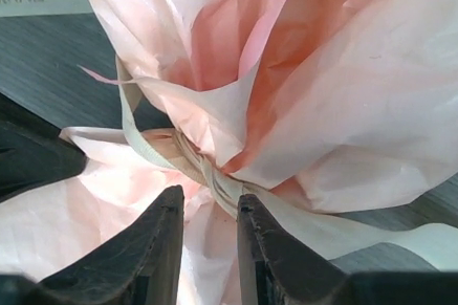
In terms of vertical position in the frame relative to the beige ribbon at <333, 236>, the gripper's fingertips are further up.
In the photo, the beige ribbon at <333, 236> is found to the right of the gripper.
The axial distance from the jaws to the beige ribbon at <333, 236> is 0.008m.
